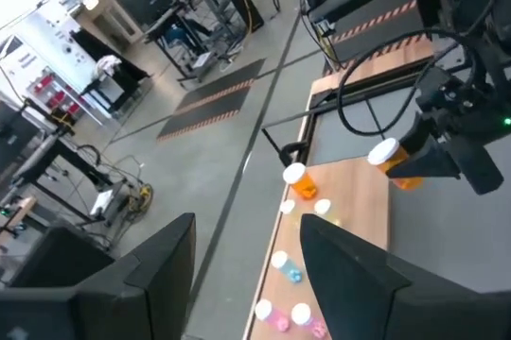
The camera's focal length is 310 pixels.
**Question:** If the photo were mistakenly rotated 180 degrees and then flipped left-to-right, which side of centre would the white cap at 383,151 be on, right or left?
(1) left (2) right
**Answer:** 2

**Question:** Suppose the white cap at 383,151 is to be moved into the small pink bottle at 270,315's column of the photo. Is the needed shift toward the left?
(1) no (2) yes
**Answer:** 2

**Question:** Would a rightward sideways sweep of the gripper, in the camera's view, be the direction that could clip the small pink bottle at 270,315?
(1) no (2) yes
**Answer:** 2

